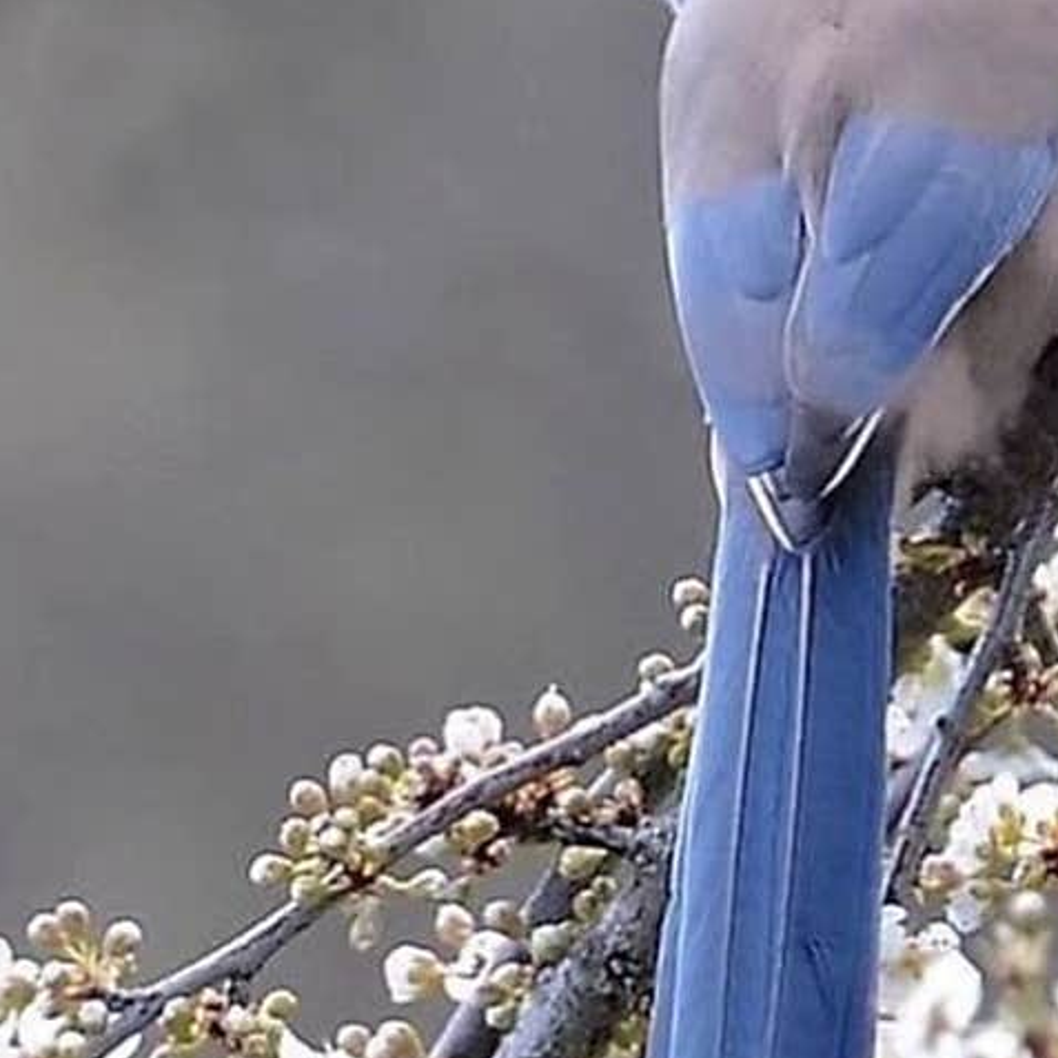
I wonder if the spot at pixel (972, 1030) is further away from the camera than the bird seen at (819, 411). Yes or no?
no

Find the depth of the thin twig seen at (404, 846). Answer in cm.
97.9 cm

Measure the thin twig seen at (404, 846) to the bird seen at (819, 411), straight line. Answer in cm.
15.7 cm

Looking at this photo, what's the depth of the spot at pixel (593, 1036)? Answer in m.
0.988 m

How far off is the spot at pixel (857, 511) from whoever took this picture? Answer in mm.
1077 mm

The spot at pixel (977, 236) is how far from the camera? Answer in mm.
1138 mm

